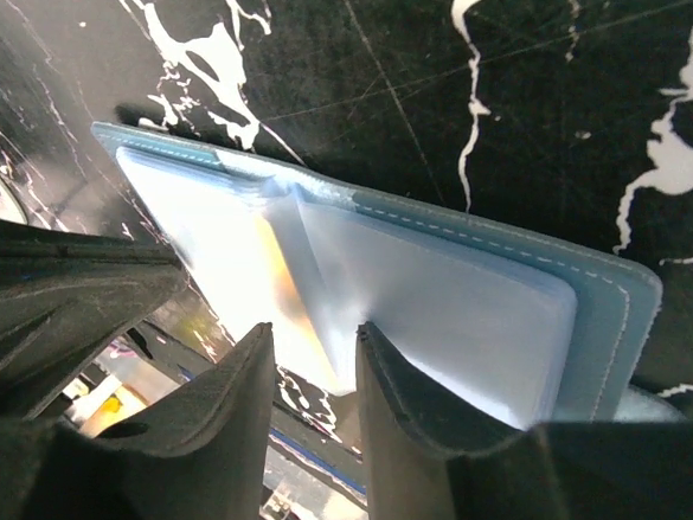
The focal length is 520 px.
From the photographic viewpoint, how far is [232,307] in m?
0.19

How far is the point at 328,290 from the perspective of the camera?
0.463 ft

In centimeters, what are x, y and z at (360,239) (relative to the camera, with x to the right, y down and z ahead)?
(0.3, -0.4, 11.5)

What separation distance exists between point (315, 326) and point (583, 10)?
10.7 centimetres

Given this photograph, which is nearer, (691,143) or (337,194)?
(691,143)

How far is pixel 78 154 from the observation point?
0.20 metres

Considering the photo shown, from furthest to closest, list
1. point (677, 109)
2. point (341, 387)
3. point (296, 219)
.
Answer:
point (341, 387) → point (296, 219) → point (677, 109)

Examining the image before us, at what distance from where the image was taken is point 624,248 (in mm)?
87

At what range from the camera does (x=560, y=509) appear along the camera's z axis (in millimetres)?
30

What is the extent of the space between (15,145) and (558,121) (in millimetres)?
256

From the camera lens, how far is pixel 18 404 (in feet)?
0.50

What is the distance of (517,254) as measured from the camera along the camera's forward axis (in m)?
0.09

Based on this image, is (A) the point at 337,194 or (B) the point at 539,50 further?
(A) the point at 337,194

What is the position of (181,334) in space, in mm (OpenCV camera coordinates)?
(-112, 51, 341)

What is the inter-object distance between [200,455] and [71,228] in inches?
11.26

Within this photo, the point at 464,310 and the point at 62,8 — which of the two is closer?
the point at 464,310

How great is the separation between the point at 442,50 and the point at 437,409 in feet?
0.18

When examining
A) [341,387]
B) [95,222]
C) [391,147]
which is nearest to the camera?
[391,147]

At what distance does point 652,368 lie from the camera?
0.10m

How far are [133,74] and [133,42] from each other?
0.01 m

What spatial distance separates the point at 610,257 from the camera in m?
0.09

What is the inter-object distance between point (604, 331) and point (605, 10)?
0.180ft

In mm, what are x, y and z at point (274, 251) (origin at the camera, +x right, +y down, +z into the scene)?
(-19, -2, 132)
